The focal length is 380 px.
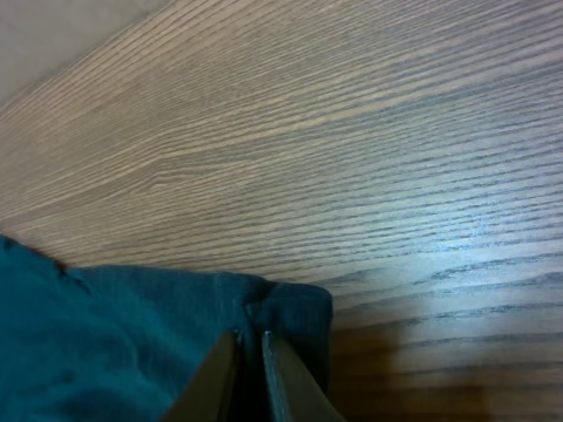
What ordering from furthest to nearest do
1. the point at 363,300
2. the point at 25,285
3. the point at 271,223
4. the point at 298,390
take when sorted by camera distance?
the point at 25,285, the point at 271,223, the point at 363,300, the point at 298,390

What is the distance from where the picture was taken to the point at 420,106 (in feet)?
0.683

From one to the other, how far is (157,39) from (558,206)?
0.313 metres

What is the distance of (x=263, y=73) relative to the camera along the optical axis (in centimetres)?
26.3

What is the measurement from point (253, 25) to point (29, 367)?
1.104ft

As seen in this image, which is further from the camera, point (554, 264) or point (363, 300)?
point (363, 300)

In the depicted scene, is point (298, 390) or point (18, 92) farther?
point (18, 92)

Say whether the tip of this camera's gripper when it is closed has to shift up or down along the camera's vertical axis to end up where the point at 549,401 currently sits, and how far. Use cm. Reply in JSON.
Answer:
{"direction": "down", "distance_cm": 4.1}

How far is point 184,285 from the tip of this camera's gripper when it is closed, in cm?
16.6

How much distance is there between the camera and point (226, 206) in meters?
0.252

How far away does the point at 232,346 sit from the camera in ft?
0.263

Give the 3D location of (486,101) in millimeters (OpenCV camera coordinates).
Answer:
(100, -54, 193)

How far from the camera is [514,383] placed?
165mm

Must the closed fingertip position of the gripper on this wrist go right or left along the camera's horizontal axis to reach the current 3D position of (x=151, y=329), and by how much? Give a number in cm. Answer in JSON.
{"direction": "left", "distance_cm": 8.1}

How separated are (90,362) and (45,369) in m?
0.059

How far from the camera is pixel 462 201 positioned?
0.189 meters

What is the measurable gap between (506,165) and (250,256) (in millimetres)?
143

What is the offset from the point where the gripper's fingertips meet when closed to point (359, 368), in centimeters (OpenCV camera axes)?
(4.6, 4.5, 9.9)

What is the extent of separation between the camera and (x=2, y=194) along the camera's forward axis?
0.398 m

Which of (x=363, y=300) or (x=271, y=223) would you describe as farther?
(x=271, y=223)

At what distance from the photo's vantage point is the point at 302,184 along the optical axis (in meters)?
0.230

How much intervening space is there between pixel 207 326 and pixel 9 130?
1.226 feet

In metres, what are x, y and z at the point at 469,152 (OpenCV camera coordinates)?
(0.091, -0.028, 0.192)

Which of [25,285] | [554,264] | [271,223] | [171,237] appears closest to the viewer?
[554,264]

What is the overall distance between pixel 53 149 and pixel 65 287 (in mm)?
151

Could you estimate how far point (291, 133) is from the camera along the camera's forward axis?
0.241 m

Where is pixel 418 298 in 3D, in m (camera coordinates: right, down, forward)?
(0.065, 0.042, 0.189)
